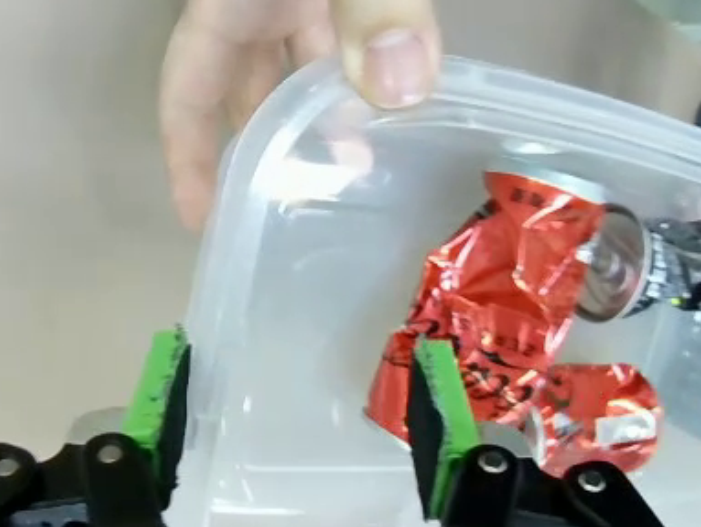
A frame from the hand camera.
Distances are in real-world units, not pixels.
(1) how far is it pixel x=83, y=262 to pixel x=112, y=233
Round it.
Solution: Measured in 3D, the distance from pixel x=83, y=262 to pixel x=112, y=233 is 2 centimetres.
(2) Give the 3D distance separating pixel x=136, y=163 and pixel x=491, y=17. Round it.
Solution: Taking depth into account, pixel x=136, y=163 and pixel x=491, y=17 are 25 centimetres apart.
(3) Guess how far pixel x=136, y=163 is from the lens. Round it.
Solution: The distance from the camera to pixel x=136, y=163 comes out to 34 centimetres.
